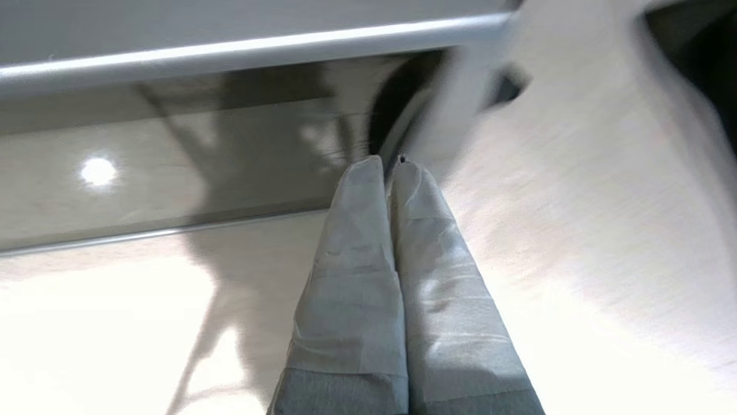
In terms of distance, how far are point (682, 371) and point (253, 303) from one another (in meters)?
0.366

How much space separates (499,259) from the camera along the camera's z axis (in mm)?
432

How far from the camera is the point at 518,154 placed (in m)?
0.457

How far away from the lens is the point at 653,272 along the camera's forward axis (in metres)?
0.450

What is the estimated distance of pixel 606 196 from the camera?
45.5 centimetres

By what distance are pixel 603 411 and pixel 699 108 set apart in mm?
290

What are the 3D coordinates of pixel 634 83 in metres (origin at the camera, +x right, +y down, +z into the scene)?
(0.248, -0.117, 0.482)

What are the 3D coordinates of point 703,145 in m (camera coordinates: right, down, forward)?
(0.306, -0.057, 0.474)

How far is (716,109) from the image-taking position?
0.481 m

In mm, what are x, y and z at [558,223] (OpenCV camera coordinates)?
(164, 14, 445)

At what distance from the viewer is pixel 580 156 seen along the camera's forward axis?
46.1cm

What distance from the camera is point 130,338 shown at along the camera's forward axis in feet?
1.286

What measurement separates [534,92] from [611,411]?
0.283 m

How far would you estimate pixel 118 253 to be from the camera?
406mm

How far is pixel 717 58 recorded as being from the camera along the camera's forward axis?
1.563 ft

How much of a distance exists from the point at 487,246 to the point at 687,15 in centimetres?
31.2

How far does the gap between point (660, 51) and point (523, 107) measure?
151 mm

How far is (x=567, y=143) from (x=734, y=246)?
171 mm
